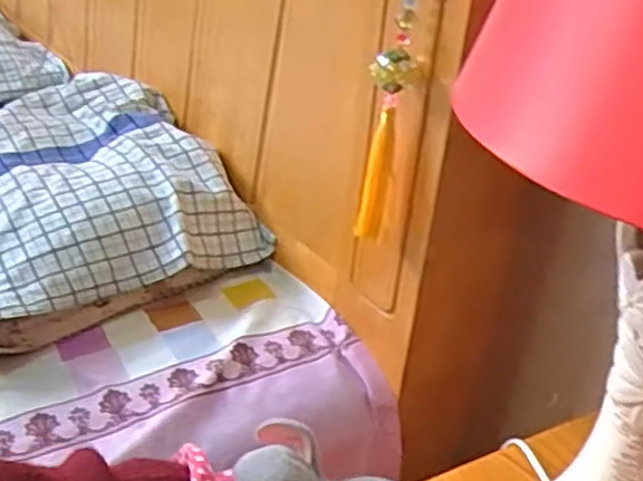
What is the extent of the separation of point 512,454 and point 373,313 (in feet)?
0.704

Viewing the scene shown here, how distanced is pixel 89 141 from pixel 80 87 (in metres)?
0.128

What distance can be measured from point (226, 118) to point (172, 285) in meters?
0.267

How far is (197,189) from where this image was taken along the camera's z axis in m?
0.893

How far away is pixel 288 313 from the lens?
82.5cm

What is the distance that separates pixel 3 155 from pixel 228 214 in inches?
11.76

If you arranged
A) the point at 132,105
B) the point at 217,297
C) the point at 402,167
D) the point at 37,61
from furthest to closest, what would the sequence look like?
the point at 37,61, the point at 132,105, the point at 217,297, the point at 402,167

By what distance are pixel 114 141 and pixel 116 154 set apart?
41 millimetres

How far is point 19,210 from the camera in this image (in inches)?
32.64

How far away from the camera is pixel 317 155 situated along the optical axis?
84.7cm

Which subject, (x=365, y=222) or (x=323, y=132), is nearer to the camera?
(x=365, y=222)

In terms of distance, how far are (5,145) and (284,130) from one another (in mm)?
373

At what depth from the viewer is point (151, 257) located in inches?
32.53

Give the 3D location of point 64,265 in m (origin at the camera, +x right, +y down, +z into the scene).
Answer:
(-0.268, 0.025, 0.780)

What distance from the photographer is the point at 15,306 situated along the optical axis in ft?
2.407

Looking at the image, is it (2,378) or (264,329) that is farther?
(264,329)

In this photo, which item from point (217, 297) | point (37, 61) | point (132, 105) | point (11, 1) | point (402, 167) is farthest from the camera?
point (11, 1)

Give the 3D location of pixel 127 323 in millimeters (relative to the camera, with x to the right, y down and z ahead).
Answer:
(-207, 88, 805)

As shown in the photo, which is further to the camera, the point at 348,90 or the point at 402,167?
the point at 348,90

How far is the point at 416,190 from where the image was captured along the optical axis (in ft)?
2.208

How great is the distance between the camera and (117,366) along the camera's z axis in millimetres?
736

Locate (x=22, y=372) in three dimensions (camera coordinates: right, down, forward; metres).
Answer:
(-0.290, 0.128, 0.719)

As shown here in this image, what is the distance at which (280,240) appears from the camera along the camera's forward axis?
2.952 feet
